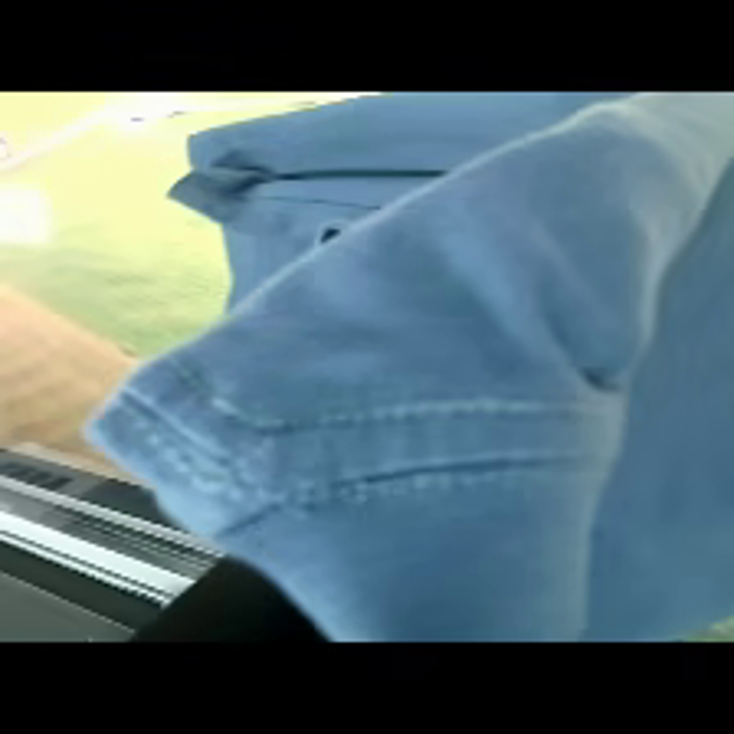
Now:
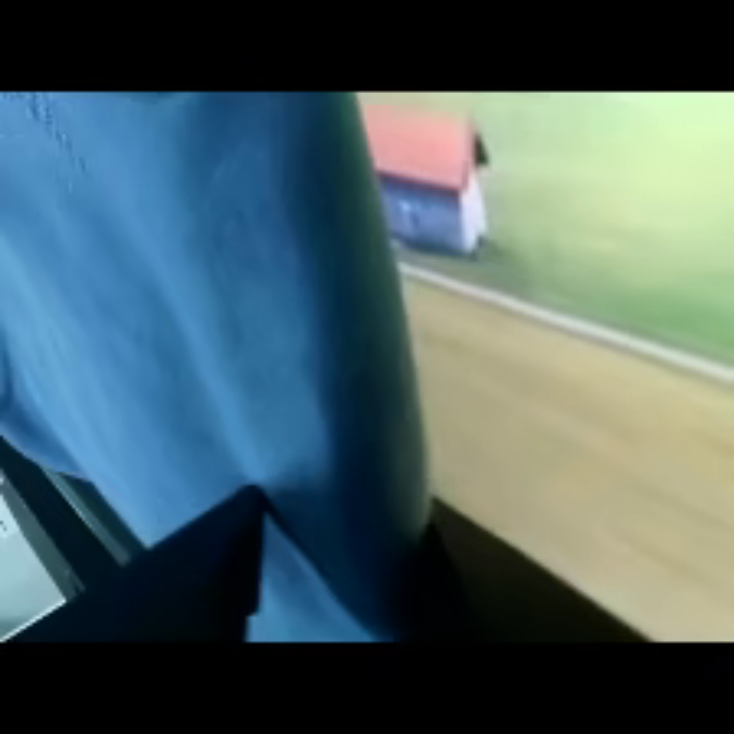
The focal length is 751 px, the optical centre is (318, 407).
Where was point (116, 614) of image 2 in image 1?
on the gripper
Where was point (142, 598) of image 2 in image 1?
on the gripper
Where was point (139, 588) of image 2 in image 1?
on the gripper
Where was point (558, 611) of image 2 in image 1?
on the gripper
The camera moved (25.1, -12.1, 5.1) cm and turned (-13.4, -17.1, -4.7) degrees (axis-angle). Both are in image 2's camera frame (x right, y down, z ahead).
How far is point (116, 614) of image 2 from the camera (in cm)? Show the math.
Same point in image 1: it moves with the camera, so can't triangulate
Depth ≈ 13.2 cm
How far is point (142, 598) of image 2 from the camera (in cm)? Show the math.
Same point in image 1: it moves with the camera, so can't triangulate
Depth ≈ 13.1 cm
